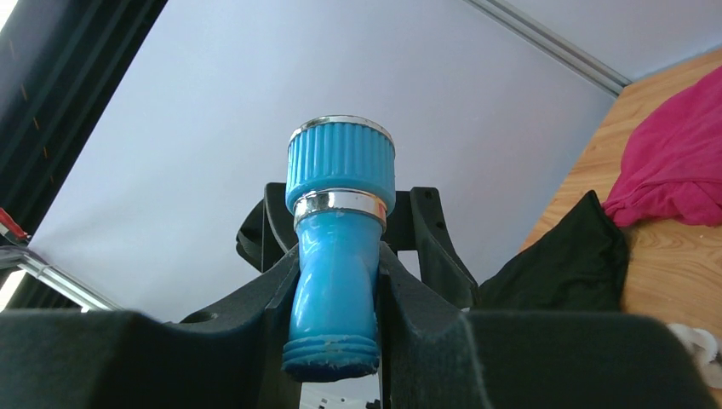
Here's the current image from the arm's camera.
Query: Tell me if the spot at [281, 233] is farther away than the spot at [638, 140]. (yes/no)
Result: no
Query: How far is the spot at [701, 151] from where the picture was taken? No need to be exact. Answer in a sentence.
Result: It's about 41 centimeters away.
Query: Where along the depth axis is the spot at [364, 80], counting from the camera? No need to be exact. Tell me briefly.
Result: About 80 centimeters from the camera.
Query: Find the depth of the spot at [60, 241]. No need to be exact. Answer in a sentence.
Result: I'd estimate 83 centimeters.
